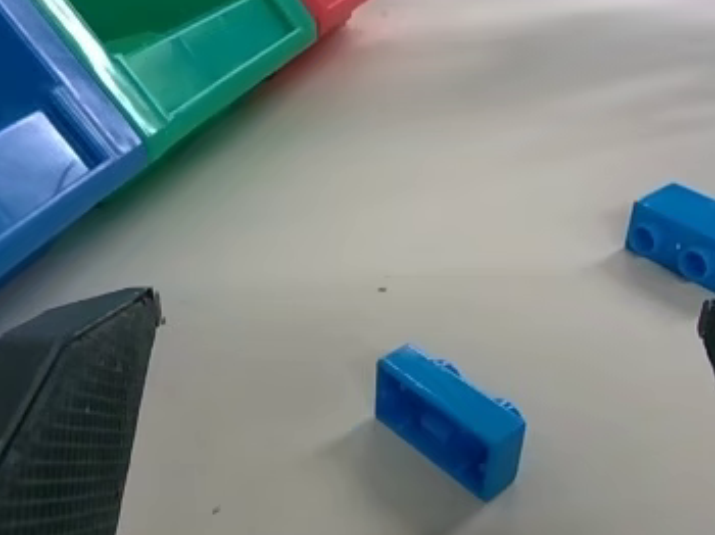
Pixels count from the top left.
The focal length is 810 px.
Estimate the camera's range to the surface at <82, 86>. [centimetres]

20.7 centimetres

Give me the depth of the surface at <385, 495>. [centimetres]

15.4 centimetres

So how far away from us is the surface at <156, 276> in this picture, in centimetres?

21.4 centimetres

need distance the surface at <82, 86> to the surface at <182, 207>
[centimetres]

5.2 centimetres

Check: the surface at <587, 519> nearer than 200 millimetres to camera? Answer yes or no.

Yes

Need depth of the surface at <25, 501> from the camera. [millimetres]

64 millimetres

